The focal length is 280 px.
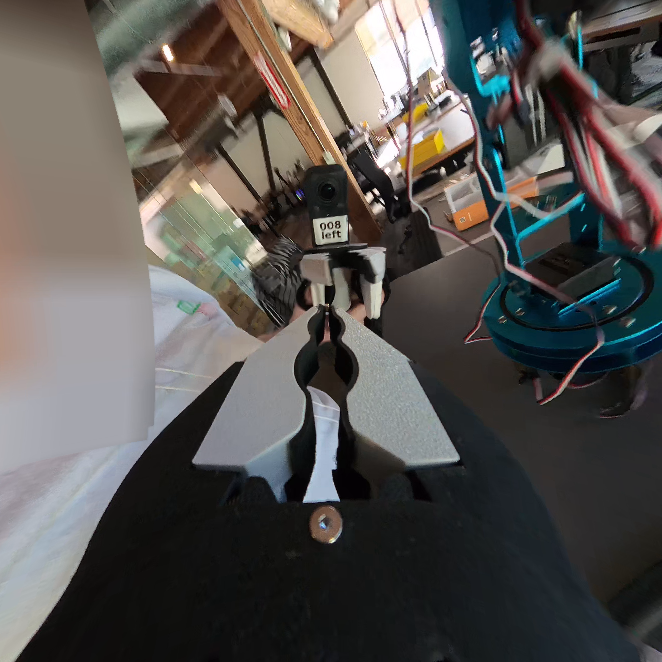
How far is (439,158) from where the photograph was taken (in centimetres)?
189.6

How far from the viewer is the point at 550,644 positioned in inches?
1.49

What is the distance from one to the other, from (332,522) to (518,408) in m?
0.263

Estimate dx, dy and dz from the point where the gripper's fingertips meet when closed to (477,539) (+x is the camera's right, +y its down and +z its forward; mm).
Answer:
(27, 49, -105)

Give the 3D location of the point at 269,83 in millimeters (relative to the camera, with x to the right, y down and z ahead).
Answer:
(-596, -2406, 2705)

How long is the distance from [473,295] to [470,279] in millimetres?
39

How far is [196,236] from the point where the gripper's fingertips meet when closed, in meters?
3.435

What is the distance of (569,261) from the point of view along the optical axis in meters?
0.204

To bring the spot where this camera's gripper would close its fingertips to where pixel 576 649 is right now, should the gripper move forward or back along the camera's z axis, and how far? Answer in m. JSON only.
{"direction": "back", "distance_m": 0.116}

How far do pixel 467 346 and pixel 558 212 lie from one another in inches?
7.06

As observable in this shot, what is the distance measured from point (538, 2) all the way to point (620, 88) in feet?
12.431

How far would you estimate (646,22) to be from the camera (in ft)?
4.891

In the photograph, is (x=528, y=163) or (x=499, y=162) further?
(x=528, y=163)

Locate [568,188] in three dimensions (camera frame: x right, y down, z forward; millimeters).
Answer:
(163, -98, 191)

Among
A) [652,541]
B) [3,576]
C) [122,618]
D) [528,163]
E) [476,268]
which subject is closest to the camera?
[122,618]

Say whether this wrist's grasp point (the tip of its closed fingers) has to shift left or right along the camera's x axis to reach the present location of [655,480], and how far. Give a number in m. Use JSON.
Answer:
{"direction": "right", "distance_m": 0.208}

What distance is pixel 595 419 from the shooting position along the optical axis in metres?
0.215

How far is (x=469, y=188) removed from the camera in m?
1.306

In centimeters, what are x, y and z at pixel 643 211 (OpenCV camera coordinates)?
(8.8, -3.4, 7.8)

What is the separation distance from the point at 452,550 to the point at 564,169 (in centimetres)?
116.4

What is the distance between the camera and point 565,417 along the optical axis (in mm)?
226

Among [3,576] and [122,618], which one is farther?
[3,576]

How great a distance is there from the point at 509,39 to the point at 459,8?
0.027 meters

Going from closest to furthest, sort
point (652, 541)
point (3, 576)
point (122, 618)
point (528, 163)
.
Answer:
point (122, 618) → point (3, 576) → point (652, 541) → point (528, 163)

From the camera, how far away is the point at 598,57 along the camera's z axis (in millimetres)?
2512

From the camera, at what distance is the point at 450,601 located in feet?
0.136

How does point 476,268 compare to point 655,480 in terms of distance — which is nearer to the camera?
point 655,480
